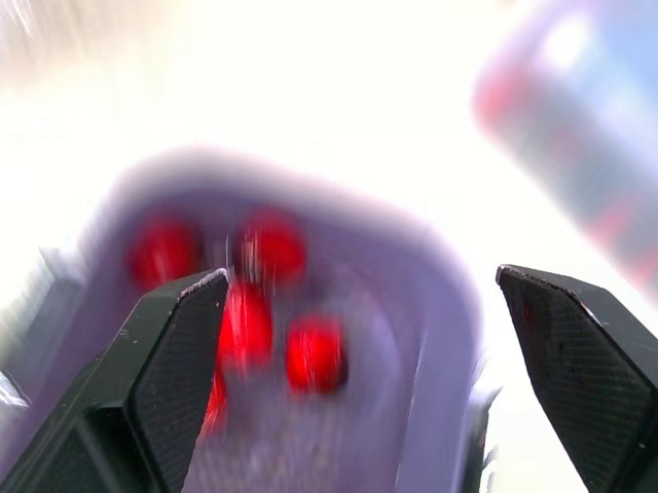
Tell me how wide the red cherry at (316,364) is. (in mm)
26 mm, roughly.
